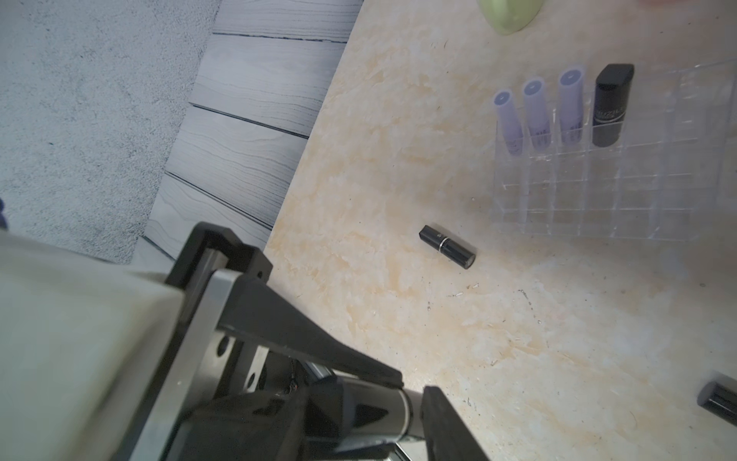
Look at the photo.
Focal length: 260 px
[request] fingertips to the standing black lipstick at (x=612, y=103), full move in tool frame pls
Measure in inches. Roughly is fine. Digits only. Count right and up and forward as positive.
[reply] +7, +4, +6
[request] After a 18 inches push forward along its pointing axis, is the end effector still shy of the loose black lipstick at (x=446, y=247)? (Y/N)
[reply] N
[request] The gripper must shift which way to line up with the loose black lipstick at (x=446, y=247), left or right?
[reply] right
